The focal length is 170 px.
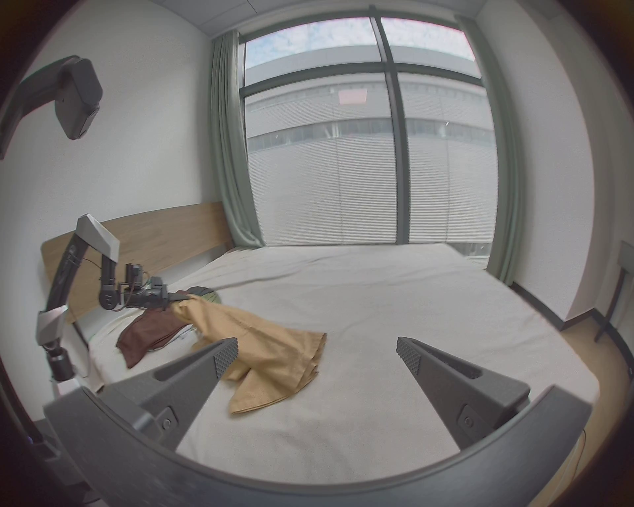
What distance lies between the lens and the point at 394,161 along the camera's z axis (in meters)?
1.284

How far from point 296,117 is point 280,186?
65.7 cm

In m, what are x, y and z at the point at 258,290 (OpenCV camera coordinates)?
(-0.282, 0.180, 0.800)

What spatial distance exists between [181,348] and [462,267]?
4.517 ft

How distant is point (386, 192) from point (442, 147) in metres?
0.639

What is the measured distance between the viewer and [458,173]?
1.101 metres

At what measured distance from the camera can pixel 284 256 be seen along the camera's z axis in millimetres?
1261

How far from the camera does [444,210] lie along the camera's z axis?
122.0cm

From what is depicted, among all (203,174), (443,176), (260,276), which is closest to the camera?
(260,276)

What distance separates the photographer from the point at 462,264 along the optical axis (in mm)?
853

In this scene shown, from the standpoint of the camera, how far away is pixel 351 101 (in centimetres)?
117.2

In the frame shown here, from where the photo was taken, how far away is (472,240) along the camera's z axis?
1.222m

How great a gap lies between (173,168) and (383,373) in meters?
1.706

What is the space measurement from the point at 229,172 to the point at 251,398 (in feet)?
5.244

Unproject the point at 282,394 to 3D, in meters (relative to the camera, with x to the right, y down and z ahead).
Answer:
(-0.078, 0.323, 0.318)

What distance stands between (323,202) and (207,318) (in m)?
1.272

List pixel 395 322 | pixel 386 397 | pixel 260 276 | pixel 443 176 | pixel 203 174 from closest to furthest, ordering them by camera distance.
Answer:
pixel 386 397 → pixel 395 322 → pixel 260 276 → pixel 443 176 → pixel 203 174

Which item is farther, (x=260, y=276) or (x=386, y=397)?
(x=260, y=276)

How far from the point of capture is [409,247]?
48.90 inches

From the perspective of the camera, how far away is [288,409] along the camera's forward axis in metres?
0.286

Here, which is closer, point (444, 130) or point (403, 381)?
point (403, 381)

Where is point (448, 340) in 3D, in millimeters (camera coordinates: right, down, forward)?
(384, 252, 389)

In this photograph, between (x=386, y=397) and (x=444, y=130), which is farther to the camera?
(x=444, y=130)
